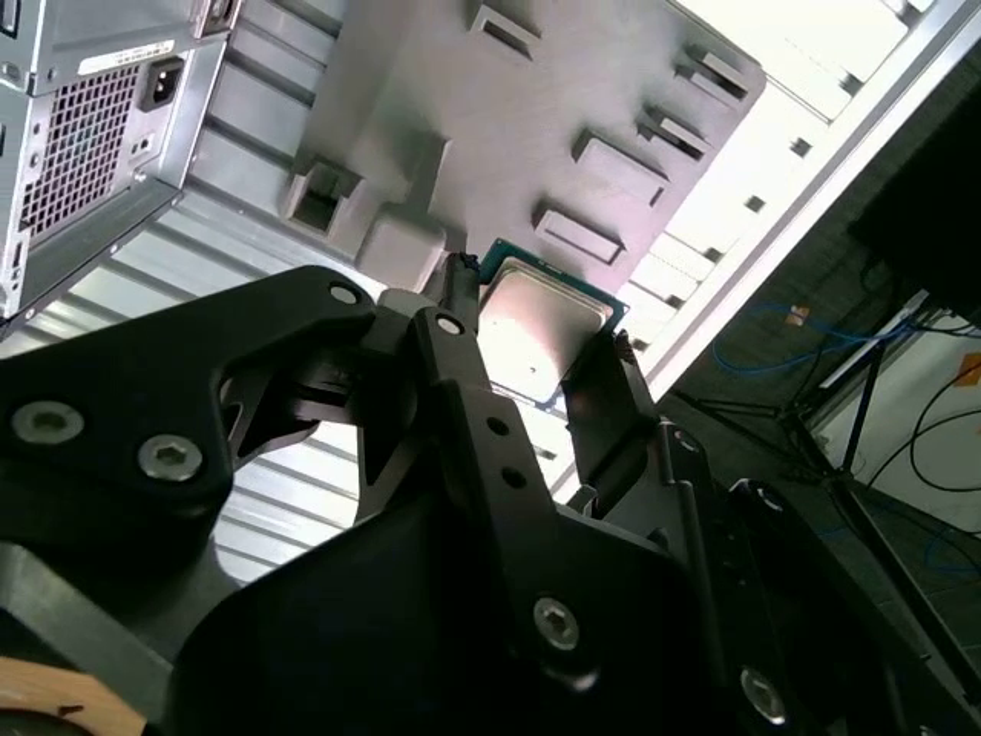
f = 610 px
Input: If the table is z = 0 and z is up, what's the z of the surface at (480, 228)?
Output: 0 millimetres
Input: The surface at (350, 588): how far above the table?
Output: 322 millimetres
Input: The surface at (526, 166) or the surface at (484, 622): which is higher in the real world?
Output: the surface at (484, 622)
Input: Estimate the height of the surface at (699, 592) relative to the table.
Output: 312 millimetres
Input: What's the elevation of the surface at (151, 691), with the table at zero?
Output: 332 millimetres
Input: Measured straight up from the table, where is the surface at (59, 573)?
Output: 325 millimetres
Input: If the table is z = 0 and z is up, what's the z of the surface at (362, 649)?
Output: 329 millimetres
